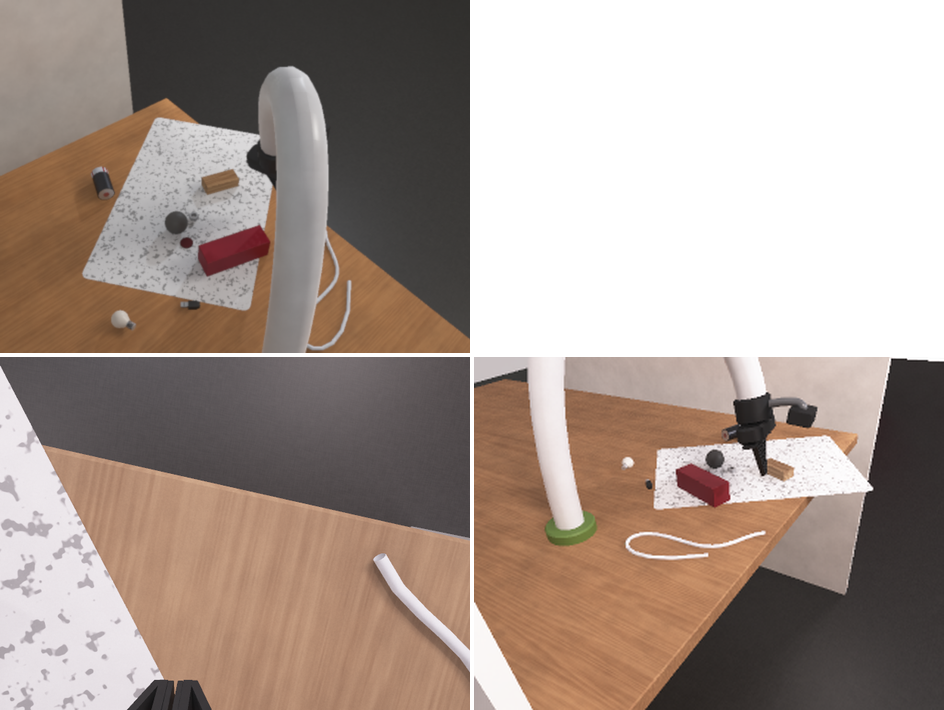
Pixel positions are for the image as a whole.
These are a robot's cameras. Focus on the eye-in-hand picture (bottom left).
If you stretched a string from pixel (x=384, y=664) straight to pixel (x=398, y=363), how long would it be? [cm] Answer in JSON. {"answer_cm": 89.9}
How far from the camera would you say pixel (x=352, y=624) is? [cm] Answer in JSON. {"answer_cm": 18.6}
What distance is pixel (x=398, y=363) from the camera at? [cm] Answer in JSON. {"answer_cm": 90.0}
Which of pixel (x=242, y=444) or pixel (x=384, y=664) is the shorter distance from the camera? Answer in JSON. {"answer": "pixel (x=384, y=664)"}
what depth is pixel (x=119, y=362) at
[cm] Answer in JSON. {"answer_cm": 82.8}
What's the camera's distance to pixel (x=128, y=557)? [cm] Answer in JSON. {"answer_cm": 16.9}
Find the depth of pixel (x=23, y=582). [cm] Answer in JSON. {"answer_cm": 16.5}
